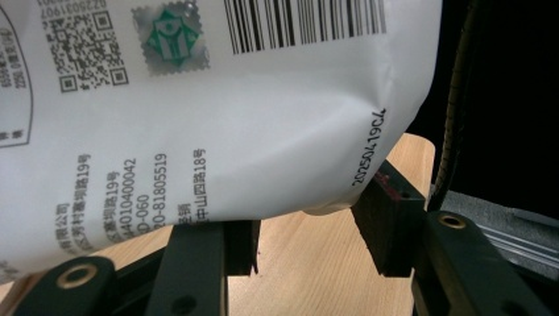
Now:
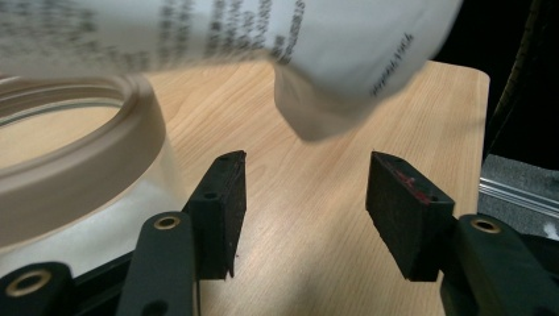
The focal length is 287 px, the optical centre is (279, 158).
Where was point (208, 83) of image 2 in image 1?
hidden
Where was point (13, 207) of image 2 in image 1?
out of view
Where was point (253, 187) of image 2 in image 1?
hidden
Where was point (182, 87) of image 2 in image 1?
hidden
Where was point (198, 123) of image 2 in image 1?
hidden
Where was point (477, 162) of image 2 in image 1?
hidden
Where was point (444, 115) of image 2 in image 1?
hidden
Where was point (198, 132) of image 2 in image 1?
hidden
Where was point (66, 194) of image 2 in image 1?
out of view
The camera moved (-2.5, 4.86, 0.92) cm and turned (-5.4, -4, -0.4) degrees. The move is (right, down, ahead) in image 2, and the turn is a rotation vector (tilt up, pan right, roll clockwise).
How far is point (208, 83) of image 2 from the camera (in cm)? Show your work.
Same point in image 1: hidden, so can't triangulate
Depth ≈ 31.5 cm
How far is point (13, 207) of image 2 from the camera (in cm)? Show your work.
Same point in image 1: out of view, so can't triangulate
Depth ≈ 6.4 cm
